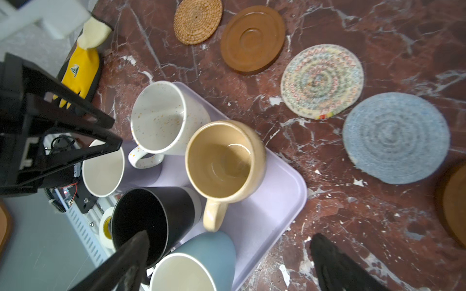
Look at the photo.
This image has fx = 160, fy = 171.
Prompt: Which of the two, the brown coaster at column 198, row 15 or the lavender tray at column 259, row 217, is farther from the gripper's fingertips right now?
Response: brown coaster

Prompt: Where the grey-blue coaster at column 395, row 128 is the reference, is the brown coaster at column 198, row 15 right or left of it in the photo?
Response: left

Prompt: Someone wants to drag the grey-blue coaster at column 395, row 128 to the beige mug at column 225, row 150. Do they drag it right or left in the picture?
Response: left

